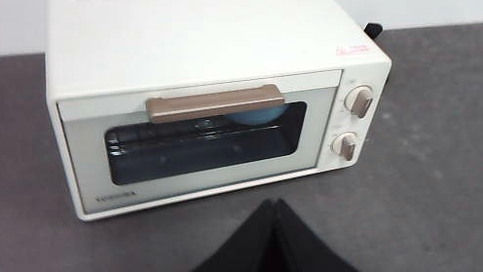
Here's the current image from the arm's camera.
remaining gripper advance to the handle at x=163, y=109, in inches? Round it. 11 in more.
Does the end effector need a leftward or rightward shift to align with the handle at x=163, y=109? left
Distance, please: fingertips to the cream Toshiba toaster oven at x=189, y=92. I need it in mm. Estimated at 325 mm.
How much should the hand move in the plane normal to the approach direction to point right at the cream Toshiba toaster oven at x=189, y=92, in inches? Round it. It's 3 in left and 2 in down in the gripper's frame.
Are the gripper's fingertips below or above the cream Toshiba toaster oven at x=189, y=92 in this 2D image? In the 2D image, the gripper's fingertips are below the cream Toshiba toaster oven at x=189, y=92.
